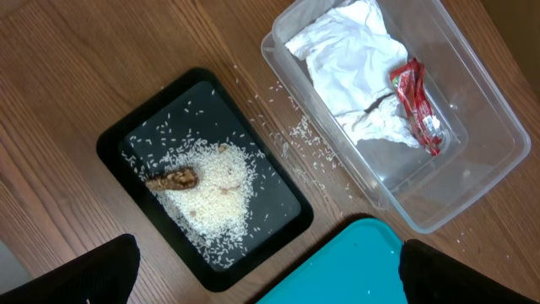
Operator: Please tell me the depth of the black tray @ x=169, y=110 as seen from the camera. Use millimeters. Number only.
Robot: 393
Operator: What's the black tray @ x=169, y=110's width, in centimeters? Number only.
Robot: 19.6
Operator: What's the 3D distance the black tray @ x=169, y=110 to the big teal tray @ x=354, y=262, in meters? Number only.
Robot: 0.363
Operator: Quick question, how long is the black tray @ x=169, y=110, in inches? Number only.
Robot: 11.4
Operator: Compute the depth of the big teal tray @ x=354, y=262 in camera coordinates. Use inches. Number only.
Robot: 16.8
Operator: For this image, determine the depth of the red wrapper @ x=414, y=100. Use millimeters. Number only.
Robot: 382
